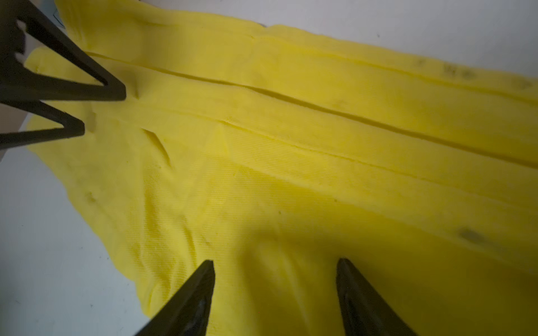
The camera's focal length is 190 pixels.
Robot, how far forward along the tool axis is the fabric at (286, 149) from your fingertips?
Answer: 4.8 cm
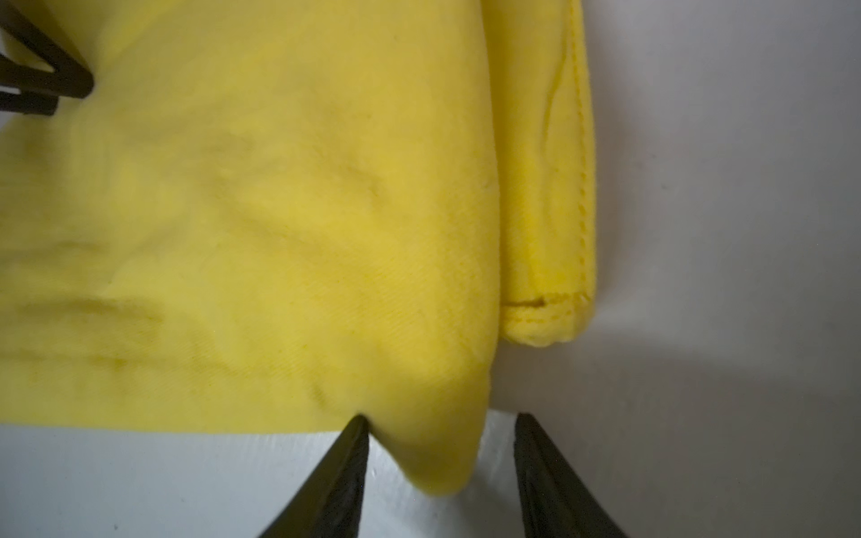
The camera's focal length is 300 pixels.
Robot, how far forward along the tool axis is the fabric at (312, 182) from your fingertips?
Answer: 3.5 cm
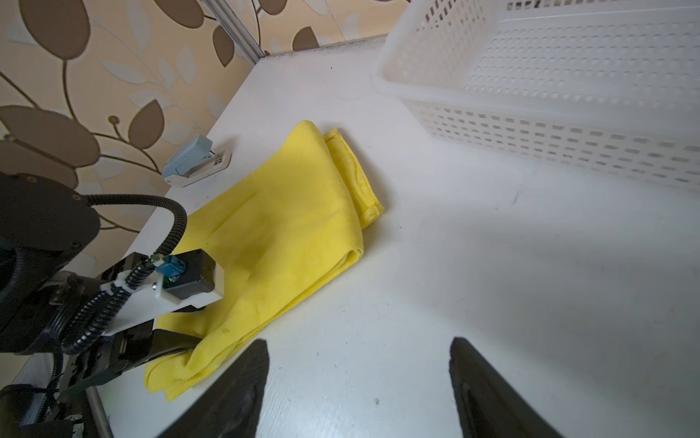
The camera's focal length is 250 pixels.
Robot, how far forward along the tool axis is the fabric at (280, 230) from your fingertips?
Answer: 23.7 cm
